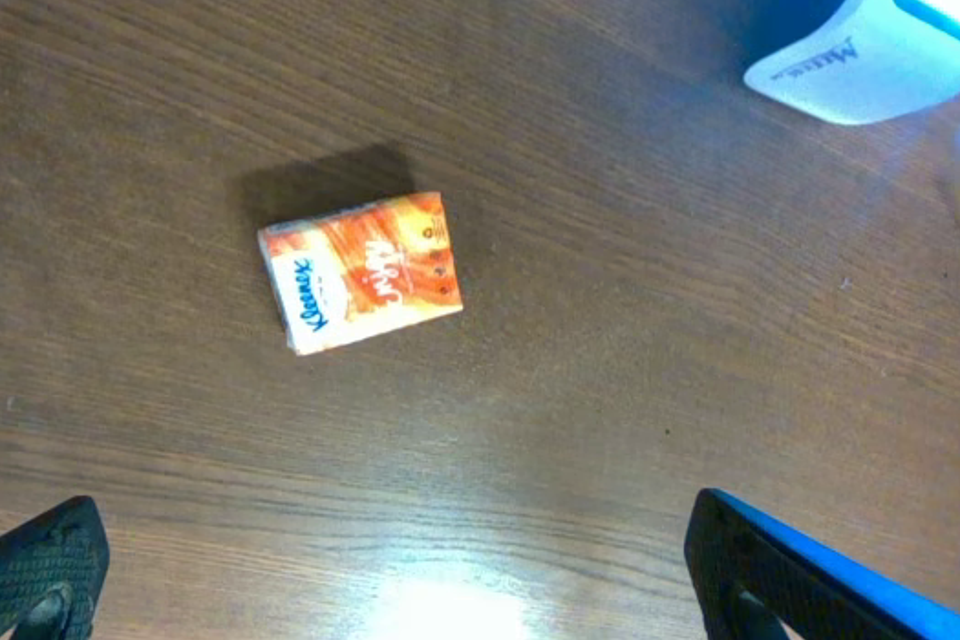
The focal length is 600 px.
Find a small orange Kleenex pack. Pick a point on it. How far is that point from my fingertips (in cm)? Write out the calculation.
Where the fingertips would meet: pixel (393, 525), depth ≈ 9.5 cm
Small orange Kleenex pack: pixel (359, 262), depth ≈ 24.0 cm
Ahead = object depth - fingertip depth = 24.0 - 9.5 = 14.5 cm
Right of the fingertips ≈ -1.5 cm
Down from the fingertips ≈ -5.5 cm
Total distance = sqrt(ahead^2 + right^2 + down^2) = sqrt(14.5^2 + (-1.5)^2 + (-5.5)^2) = 15.6 cm
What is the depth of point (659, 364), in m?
0.32
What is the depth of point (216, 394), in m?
0.26
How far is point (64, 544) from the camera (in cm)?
8.4
